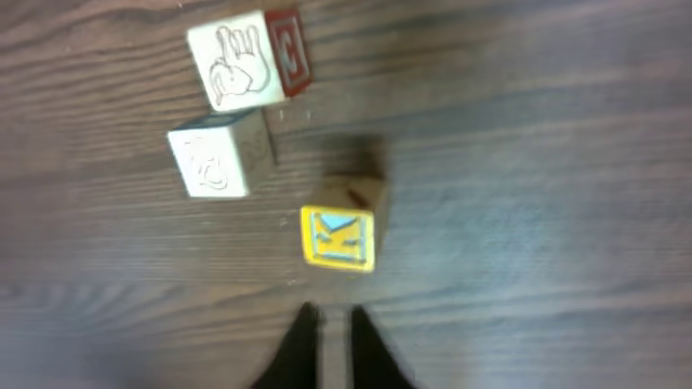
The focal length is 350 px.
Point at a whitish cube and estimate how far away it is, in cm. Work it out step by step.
Position in the image: (218, 153)
Edge pixels: (177, 169), (270, 143)
Size in the image = √((270 - 177)² + (169 - 143)²) = 97 px
Real size ≈ 4.1 cm
Distance = focal length × real size / size in the image = 350 × 4.1 / 97 = 14.8 cm
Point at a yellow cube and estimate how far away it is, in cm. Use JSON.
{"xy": [341, 238], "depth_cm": 14.3}
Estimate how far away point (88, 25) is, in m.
0.163
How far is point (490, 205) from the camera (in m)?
0.153
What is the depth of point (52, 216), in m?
0.237
